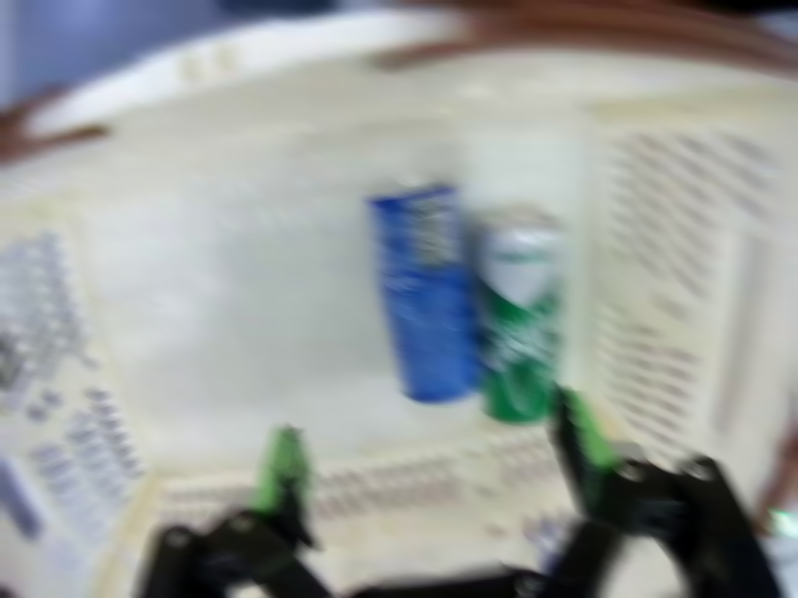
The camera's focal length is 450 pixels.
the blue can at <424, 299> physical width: 2.2 in
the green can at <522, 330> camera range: 10.2 in
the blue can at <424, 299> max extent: 5.4 in
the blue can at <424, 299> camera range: 9.8 in
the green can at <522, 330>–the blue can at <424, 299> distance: 2.4 in
